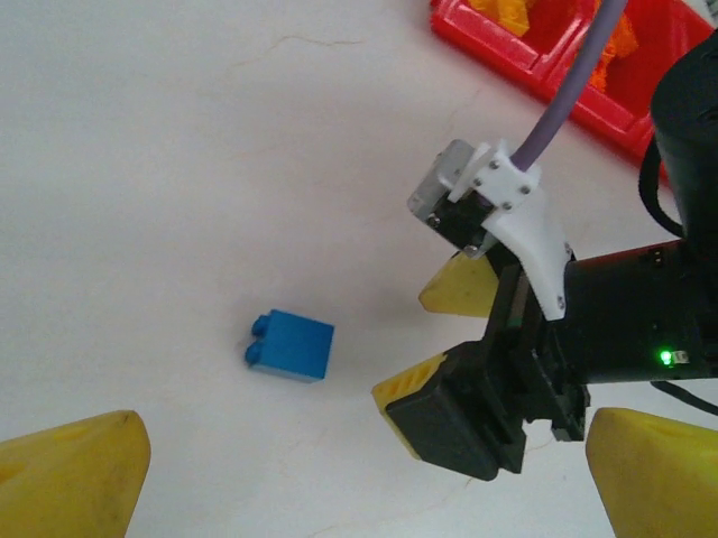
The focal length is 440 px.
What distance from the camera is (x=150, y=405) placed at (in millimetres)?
237

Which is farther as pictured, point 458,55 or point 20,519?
point 458,55

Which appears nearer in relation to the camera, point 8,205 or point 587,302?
point 587,302

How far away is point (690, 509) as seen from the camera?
65 mm

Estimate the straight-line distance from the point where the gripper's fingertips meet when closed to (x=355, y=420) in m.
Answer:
0.194

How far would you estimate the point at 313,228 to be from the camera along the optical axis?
12.12 inches

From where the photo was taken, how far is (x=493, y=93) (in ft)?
1.398

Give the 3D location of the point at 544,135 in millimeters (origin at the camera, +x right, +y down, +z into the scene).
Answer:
(64, -46, 151)

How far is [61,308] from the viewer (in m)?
0.235

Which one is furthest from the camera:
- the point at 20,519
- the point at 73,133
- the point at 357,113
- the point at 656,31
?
the point at 656,31

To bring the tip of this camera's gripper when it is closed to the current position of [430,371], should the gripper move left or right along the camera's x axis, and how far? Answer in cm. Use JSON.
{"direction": "right", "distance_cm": 2.9}

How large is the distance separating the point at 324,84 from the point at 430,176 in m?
0.214

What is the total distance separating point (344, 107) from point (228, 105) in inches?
3.60

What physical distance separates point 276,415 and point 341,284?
95 millimetres

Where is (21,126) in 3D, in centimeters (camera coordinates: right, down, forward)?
(-19.7, -8.3, 25.5)

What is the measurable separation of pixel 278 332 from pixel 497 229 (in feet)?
0.438

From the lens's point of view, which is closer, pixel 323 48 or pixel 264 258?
pixel 264 258

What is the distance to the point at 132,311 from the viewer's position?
248mm

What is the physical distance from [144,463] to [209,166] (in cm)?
23.2

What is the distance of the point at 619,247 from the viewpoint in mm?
430

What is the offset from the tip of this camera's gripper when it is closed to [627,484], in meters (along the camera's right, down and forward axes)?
(0.047, 0.005, -0.014)

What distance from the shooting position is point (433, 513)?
0.915 ft

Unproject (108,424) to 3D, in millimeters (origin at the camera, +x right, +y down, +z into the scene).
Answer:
(-48, 30, 84)

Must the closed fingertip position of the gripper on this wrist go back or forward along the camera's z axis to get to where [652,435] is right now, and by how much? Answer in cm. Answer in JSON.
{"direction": "back", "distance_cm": 1.9}

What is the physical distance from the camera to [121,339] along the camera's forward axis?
242 millimetres

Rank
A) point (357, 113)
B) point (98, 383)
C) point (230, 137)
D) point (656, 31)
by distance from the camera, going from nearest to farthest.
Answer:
point (98, 383), point (230, 137), point (357, 113), point (656, 31)

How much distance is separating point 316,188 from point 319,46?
0.132 metres
